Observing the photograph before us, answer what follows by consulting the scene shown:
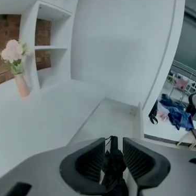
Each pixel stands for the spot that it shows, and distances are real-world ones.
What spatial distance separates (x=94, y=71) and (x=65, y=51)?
0.400m

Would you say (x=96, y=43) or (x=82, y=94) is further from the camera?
(x=96, y=43)

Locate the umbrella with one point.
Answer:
(114, 178)

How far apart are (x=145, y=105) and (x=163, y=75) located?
0.378 meters

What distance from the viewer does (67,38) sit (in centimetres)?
49.0

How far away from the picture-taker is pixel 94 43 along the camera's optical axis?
0.735 meters

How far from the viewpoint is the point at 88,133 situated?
36.9 centimetres

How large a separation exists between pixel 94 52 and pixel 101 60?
0.116 metres

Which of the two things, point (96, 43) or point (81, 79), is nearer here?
point (96, 43)

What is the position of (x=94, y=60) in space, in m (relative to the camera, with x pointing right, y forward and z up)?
(-0.051, 0.822, 0.404)

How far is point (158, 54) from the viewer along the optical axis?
20.90 inches

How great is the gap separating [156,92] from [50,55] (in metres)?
1.075

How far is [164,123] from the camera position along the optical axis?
2.754ft

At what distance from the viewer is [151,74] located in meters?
0.638

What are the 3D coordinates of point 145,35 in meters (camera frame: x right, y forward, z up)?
(0.398, 0.510, 0.573)

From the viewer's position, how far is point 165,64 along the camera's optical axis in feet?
1.726

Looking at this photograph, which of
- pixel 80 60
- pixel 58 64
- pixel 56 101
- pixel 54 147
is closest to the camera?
pixel 54 147

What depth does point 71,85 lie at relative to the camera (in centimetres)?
56.2
